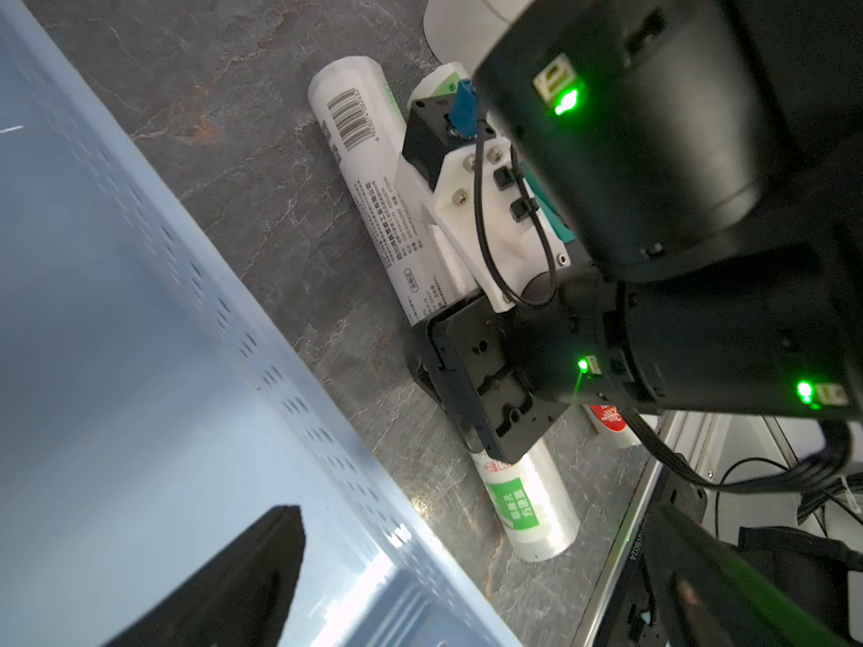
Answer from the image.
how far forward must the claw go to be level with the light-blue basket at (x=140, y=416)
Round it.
Roughly 7 cm.

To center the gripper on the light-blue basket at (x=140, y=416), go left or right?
Left.

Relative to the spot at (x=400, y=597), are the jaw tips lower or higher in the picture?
Higher.

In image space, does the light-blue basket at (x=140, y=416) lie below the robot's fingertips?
No.

